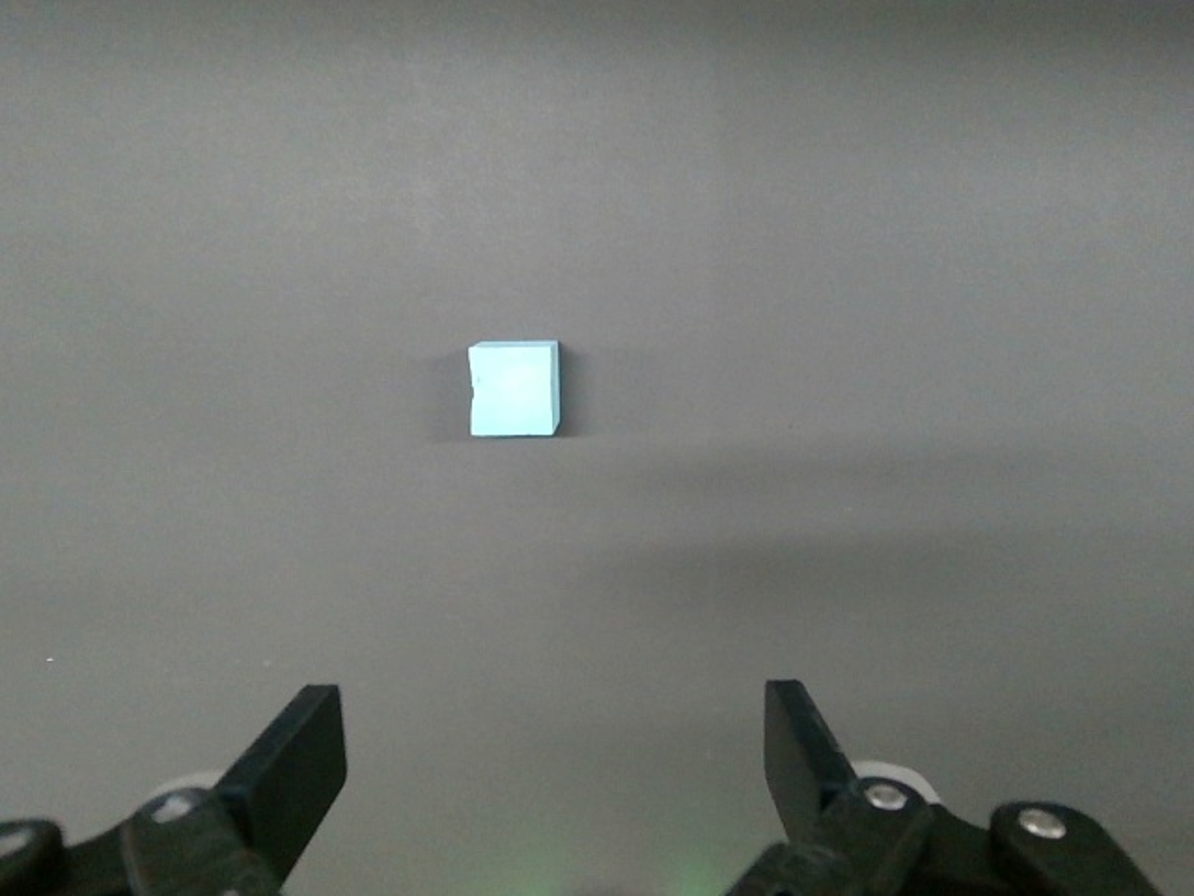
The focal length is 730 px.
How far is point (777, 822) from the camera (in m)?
0.643
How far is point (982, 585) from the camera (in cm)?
59.2
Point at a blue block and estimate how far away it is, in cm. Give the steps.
Position in the image: (515, 374)
Opposite edges: (513, 342), (513, 435)
Size in pixels = 435 - 342 = 93 px
True size ≈ 6.4 cm
Depth = focal length × true size / size in pixels = 730 × 6.4 / 93 = 50.2 cm
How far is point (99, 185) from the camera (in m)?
0.527
